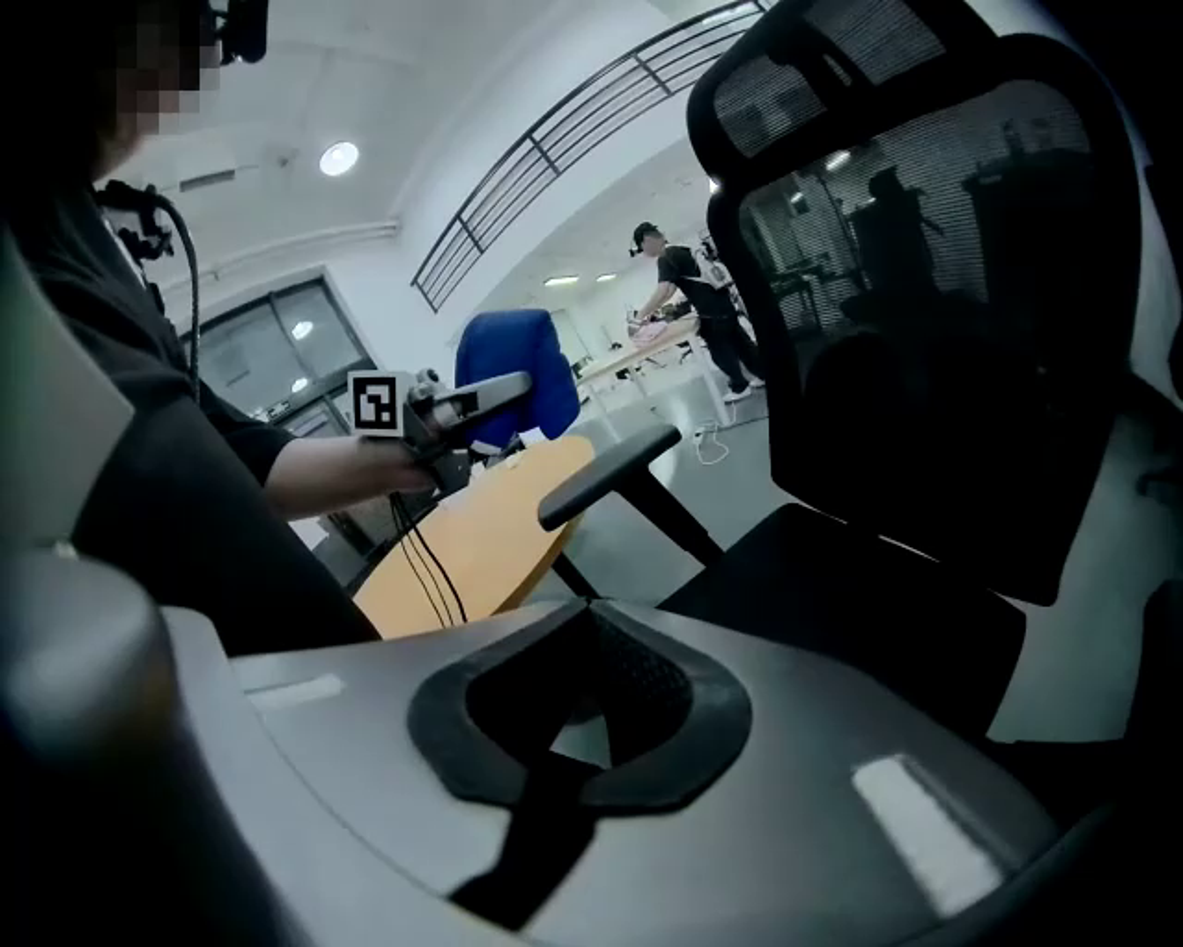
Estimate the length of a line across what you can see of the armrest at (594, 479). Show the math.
Actual size ≈ 23.4 cm
Edges: (538, 518), (673, 427)
Size in pixels = sqrt((673 - 538)^2 + (518 - 427)^2) = 163 px
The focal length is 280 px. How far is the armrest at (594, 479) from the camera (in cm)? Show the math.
Distance = focal length * actual size / size in pixels = 280 * 23.4 / 163 = 40.2 cm
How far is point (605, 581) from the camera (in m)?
1.425
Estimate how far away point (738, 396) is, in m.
2.131
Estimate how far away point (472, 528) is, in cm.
69.5
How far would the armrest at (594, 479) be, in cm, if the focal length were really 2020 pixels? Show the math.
Distance = focal length * actual size / size in pixels = 2020 * 23.4 / 163 = 290.0 cm
